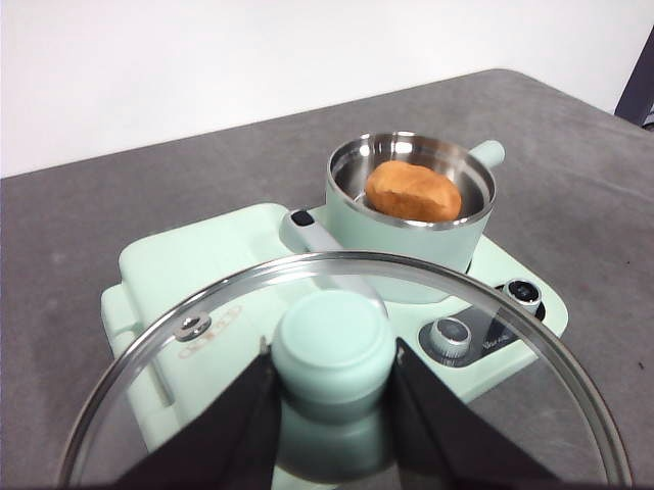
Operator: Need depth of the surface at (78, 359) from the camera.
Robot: Approx. 16.5 inches
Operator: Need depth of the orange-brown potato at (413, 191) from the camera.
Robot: Approx. 16.5 inches
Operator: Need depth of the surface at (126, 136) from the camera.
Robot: Approx. 26.7 inches
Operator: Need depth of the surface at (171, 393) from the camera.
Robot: Approx. 6.3 inches
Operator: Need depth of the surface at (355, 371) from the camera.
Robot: Approx. 4.1 inches
